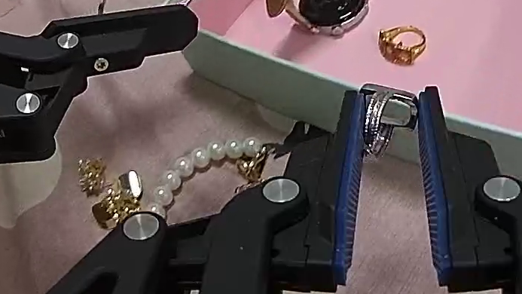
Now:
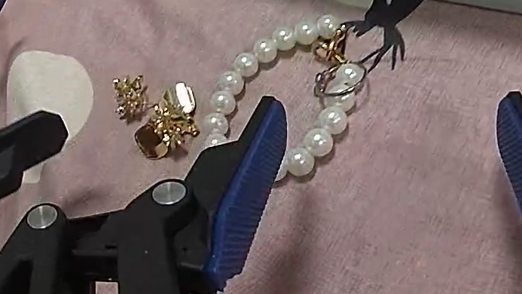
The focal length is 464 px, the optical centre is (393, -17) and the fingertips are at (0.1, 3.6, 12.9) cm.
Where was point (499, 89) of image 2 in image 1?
[377, 225]
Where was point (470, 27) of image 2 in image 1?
[367, 166]
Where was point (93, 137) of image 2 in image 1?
[59, 204]
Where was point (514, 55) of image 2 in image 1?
[397, 197]
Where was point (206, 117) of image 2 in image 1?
[149, 204]
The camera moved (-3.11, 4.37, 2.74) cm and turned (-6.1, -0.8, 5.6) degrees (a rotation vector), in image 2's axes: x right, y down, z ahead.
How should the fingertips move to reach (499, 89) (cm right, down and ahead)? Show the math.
Same point in image 1: (377, 225)
Lens distortion: large, but it mostly cancels out here
With the camera's turn undone = (377, 225) rotated by (6.1, 0.8, -5.6) degrees = (404, 165)
Shift in x = 404 - 499 = -95 px
Pixels from centre = 404 - 393 = 11 px
Depth = (focal length * move right - pixels from centre * move ahead) / shift = (464 * (-3.11) - 11 * 2.74) / (-95) = (-1443.04 - 30.14) / (-95) = -1473.18 / (-95) = 15.5 cm
Right of the camera: about 3.7 cm
Down from the camera: about 3.7 cm
From the fingertips = (right, down, depth) - fingertips = (3.7, 3.7, 15.5) - (0.1, 3.6, 12.9) = (3.6, 0.1, 2.6) cm
Between the fingers? no
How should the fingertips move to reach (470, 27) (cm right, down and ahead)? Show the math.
Same point in image 1: (367, 166)
Lens distortion: too large to triangulate
Estimated depth: about 17.3 cm
Right of the camera = (x - centre x) * depth / focal length = (470 - 393) * 17.3 / 464 = 2.9 cm
Down from the camera = (y - centre y) * depth / focal length = (27 - (-17)) * 17.3 / 464 = 1.6 cm
From the fingertips = (right, down, depth) - fingertips = (2.9, 1.6, 17.3) - (0.1, 3.6, 12.9) = (2.8, -2.0, 4.4) cm
Between the fingers? no
